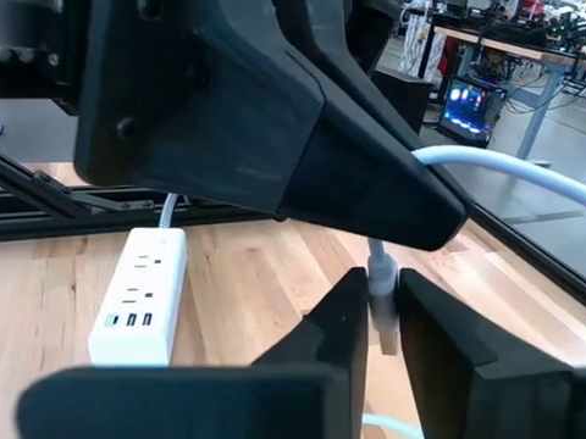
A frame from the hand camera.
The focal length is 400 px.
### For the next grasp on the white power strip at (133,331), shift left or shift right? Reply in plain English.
Left, I think.

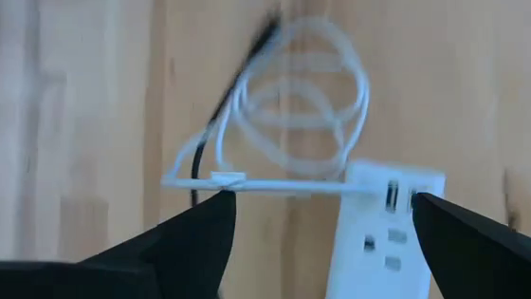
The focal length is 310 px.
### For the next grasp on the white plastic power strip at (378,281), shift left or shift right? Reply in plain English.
Right, I think.

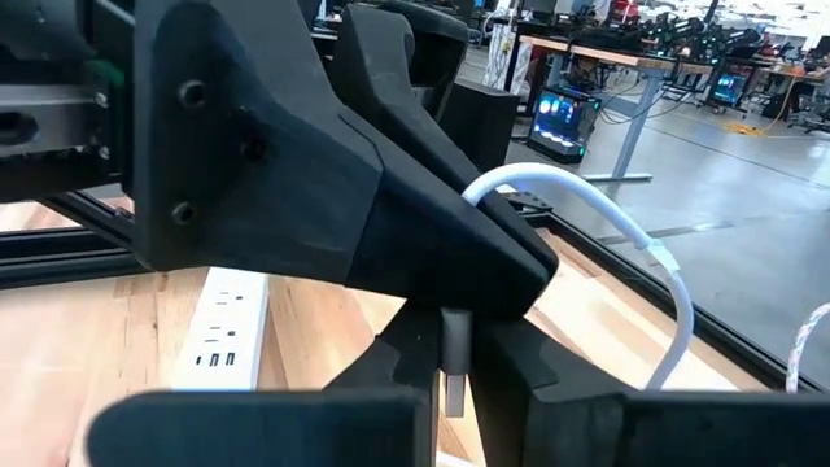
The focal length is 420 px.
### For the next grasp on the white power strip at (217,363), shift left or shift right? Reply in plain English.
Left, I think.

